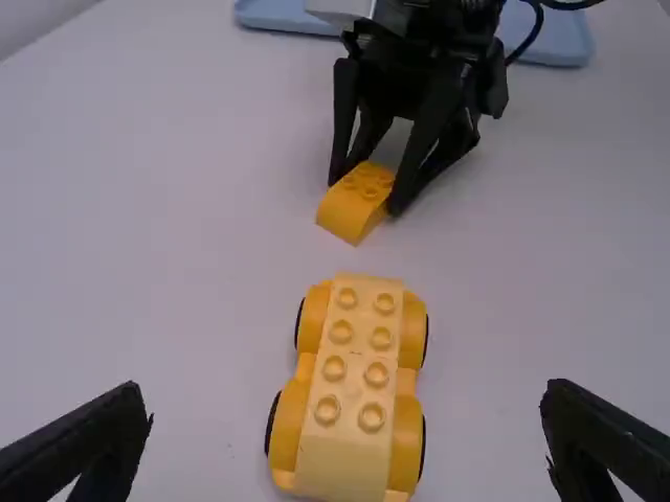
> Is the spot at pixel column 125, row 154 more in the foreground than the spot at pixel column 581, row 274? Yes or no?
No.
> At what distance from the camera does the spot at pixel column 501, row 187 appear? Tell me briefly.
I'd say 11.3 inches.
> I'd like the distance from the camera to the spot at pixel column 466, row 363. Tell me briefly.
Around 8.0 inches.
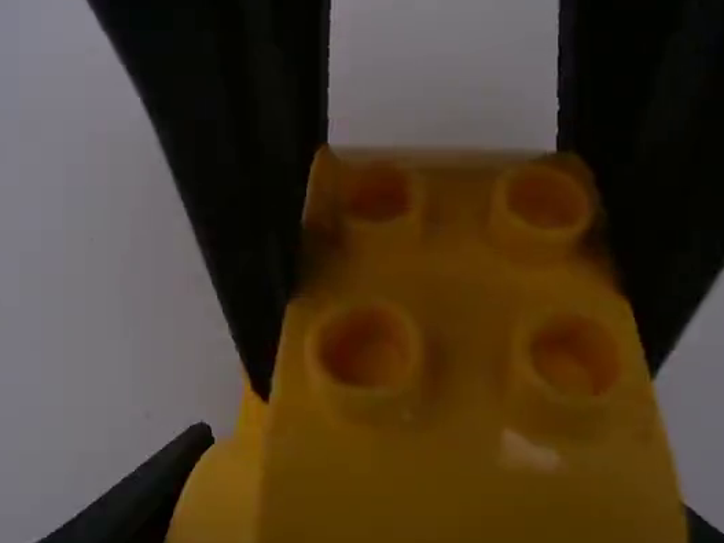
> Is the spot at pixel column 517, row 462 more in the foreground than the spot at pixel column 686, row 356? Yes or no?
Yes.
> At what distance from the camera does the spot at pixel column 30, row 392 appear? Tell me briefly.
I'd say 4.3 inches.
> I'd like the distance from the camera to the spot at pixel column 199, row 154. Tell me briefly.
Around 1.8 inches.
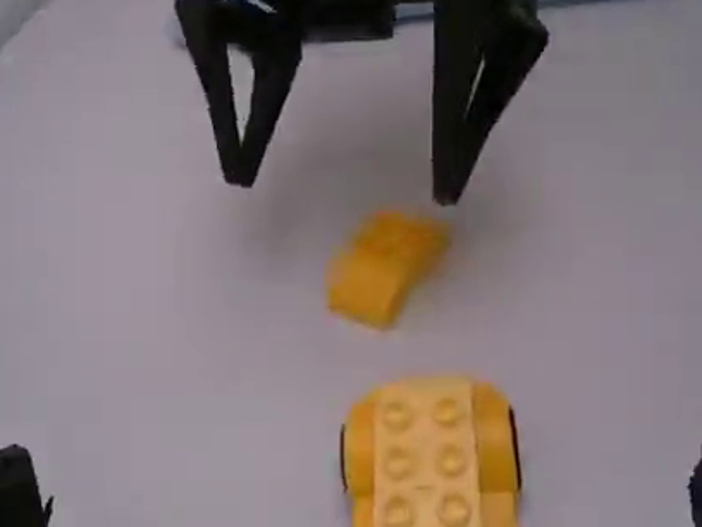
> Is the spot at pixel column 596, row 85 more in the foreground than the spot at pixel column 23, row 62? Yes or no?
Yes.
> At what distance from the camera does the spot at pixel column 503, row 524 appear? Tell me briefly.
I'd say 7.8 inches.
> I'd like the distance from the camera to the spot at pixel column 116, row 300. Tell me briefly.
Around 13.4 inches.
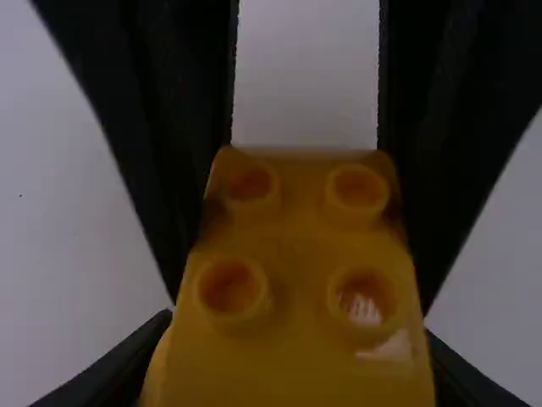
> Is the spot at pixel column 456, row 361 more in the foreground than the spot at pixel column 87, row 275? Yes or no?
Yes.
> At what distance from the camera does the spot at pixel column 289, row 132 appear? Tell me briefly.
I'd say 6.1 inches.
> I'd like the distance from the camera to the spot at pixel column 45, row 160. Tell me briefly.
Around 5.6 inches.
